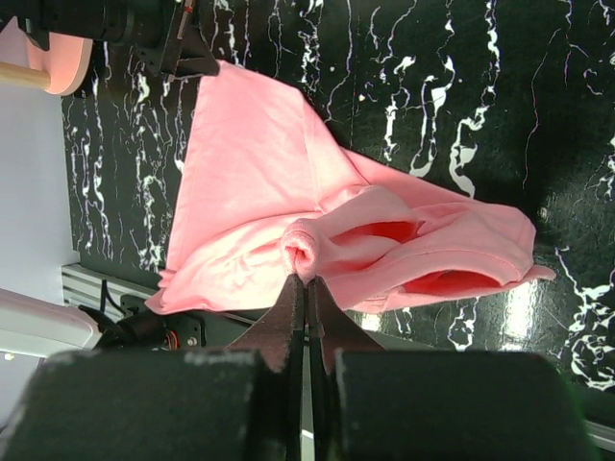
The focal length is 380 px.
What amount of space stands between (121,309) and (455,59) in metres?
0.65

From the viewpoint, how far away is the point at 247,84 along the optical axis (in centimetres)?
46.7

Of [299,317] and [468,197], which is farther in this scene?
[468,197]

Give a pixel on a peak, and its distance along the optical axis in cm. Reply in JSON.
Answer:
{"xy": [307, 252], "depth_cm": 13.7}

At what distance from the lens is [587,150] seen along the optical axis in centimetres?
30.7

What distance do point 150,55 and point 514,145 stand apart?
379 millimetres

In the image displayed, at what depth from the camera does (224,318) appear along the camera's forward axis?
21.62 inches

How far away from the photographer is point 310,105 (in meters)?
0.43

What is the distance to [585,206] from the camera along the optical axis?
1.026 feet

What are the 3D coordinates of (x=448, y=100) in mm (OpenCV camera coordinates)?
(130, -128, 355)

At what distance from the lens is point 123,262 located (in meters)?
0.66

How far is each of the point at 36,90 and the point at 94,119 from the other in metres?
0.14

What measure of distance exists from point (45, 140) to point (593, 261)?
2.815ft

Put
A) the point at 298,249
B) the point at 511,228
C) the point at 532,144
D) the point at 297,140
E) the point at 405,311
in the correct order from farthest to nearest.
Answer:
the point at 297,140, the point at 405,311, the point at 532,144, the point at 511,228, the point at 298,249

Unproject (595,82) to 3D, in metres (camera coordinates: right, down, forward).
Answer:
(0.227, -0.122, 0.298)

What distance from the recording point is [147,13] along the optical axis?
360 mm

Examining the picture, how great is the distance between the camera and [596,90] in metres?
0.30

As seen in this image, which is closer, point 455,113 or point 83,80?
point 455,113
